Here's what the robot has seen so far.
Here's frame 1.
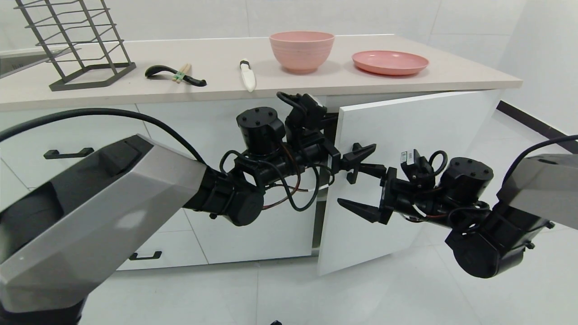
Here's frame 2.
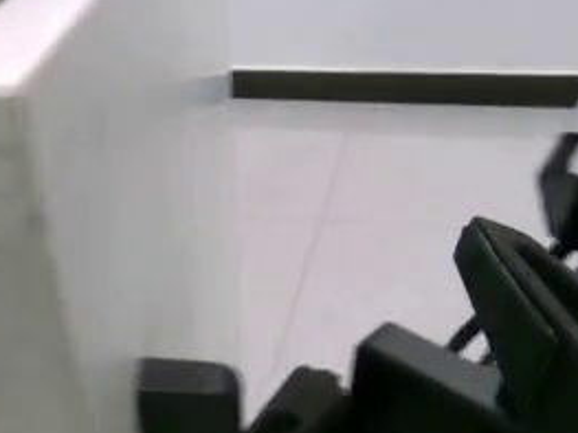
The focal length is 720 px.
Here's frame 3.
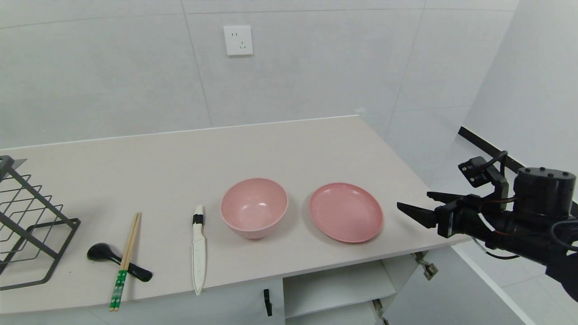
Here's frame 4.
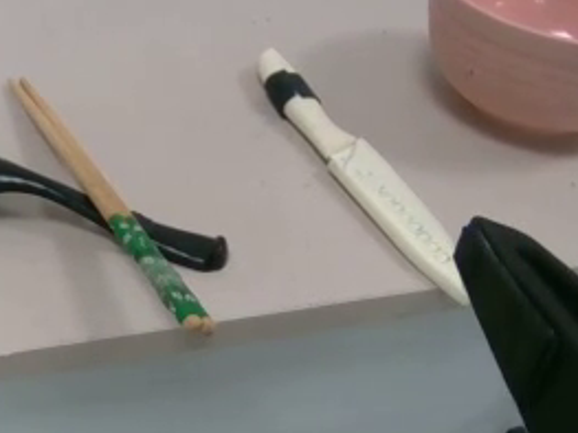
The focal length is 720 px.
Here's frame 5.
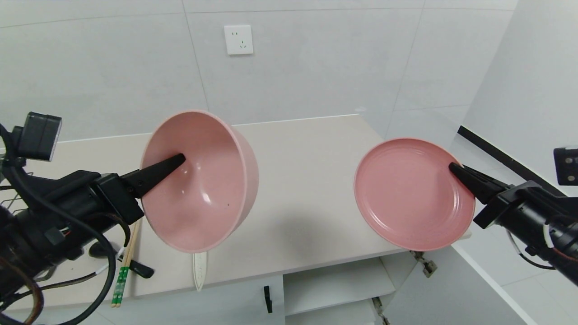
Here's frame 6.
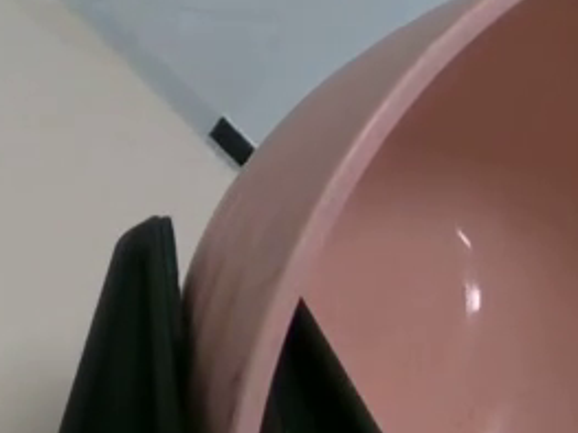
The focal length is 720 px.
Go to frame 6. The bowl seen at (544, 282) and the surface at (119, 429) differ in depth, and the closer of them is the surface at (119, 429).
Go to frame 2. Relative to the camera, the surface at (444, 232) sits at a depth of 4.3 ft.
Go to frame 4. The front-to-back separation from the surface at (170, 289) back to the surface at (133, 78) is 0.6 ft.
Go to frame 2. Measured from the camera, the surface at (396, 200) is 4.6 ft away.
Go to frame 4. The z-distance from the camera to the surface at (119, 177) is 1.2 ft.
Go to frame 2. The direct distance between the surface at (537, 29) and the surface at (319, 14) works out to 1.5 ft.
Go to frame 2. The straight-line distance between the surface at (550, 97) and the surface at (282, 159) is 2.1 ft.
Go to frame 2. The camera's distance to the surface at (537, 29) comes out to 5.5 ft.
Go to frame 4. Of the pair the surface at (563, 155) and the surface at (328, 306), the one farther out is the surface at (563, 155).
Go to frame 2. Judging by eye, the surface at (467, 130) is 5.6 ft from the camera.
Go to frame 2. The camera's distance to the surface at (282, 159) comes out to 5.0 ft.
